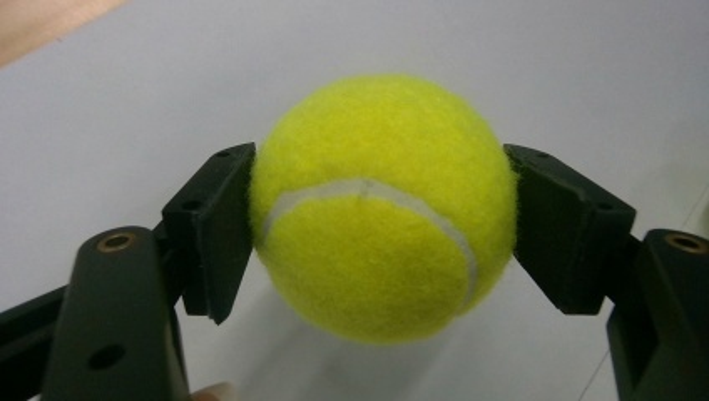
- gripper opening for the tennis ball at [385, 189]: 6.6 cm.
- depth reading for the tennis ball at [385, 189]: 7.5 cm.
